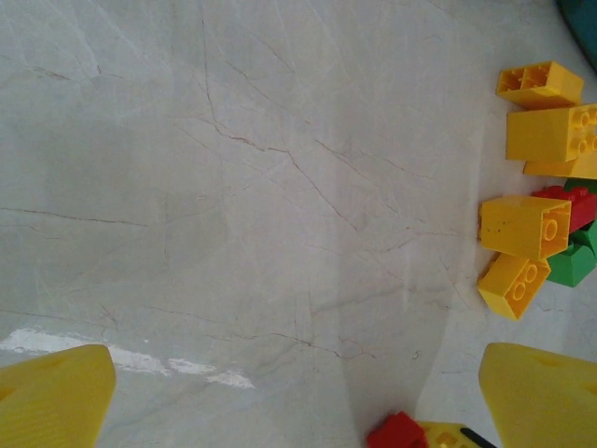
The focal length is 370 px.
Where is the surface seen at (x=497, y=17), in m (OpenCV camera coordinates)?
(0.126, -0.129, 0.224)

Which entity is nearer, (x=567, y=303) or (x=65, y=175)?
(x=65, y=175)

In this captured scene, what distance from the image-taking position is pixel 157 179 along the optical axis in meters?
0.15

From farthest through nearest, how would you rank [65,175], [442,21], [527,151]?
[527,151]
[442,21]
[65,175]

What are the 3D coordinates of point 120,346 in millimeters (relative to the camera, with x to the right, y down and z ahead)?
(-72, 51, 152)

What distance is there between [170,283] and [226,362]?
0.165 ft

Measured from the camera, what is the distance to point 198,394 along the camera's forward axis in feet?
0.57

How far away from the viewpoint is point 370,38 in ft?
0.60

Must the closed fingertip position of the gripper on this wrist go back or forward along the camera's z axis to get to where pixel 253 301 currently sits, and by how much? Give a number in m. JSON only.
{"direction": "forward", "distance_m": 0.086}

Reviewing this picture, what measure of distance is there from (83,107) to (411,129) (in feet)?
0.53

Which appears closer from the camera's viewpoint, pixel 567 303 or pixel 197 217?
pixel 197 217

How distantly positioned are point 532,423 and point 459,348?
210mm

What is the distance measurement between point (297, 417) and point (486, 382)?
0.460 ft

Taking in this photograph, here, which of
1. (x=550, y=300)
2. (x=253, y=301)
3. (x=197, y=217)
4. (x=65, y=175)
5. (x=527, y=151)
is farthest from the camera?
(x=550, y=300)

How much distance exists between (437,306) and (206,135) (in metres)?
0.19

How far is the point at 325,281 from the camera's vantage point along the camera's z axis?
197mm

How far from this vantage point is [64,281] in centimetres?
13.8

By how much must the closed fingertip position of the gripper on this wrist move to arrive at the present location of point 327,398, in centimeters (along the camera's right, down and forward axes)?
(1.9, 6.6, 12.0)

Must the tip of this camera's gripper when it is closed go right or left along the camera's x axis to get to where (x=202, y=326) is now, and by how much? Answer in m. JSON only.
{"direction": "left", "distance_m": 0.042}

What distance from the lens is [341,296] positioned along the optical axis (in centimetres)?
20.4

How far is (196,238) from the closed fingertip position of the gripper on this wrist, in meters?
0.09

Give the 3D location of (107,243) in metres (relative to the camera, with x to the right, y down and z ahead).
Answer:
(-0.073, 0.007, 0.143)

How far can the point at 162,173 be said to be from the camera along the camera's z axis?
0.15 m

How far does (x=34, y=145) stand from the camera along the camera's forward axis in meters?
0.13

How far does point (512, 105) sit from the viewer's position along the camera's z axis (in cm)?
24.5

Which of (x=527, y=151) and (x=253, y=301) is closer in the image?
(x=253, y=301)

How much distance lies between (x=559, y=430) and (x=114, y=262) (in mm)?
146
